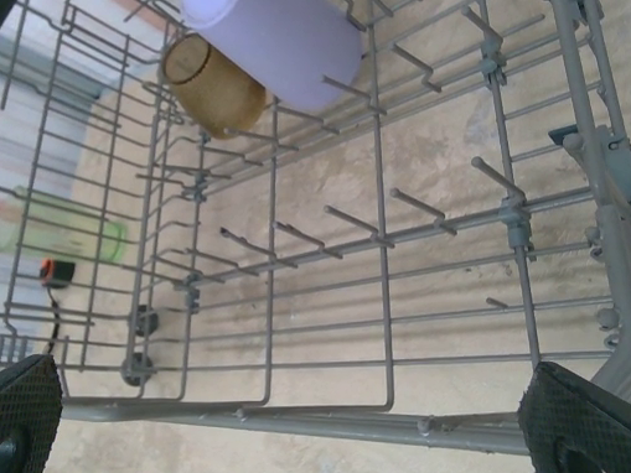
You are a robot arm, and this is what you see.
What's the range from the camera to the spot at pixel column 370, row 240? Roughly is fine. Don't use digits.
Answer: Three hundred forty-two millimetres.
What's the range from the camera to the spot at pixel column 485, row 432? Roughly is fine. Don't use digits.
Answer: One hundred fifty-one millimetres.
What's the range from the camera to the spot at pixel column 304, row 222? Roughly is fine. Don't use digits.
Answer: Four hundred forty-one millimetres.
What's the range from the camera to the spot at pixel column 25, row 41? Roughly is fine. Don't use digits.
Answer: Seven hundred seventy-one millimetres.
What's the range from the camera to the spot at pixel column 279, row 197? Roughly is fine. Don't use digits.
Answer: Four hundred sixty-nine millimetres.
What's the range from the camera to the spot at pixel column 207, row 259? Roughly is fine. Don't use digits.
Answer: Five hundred nineteen millimetres.
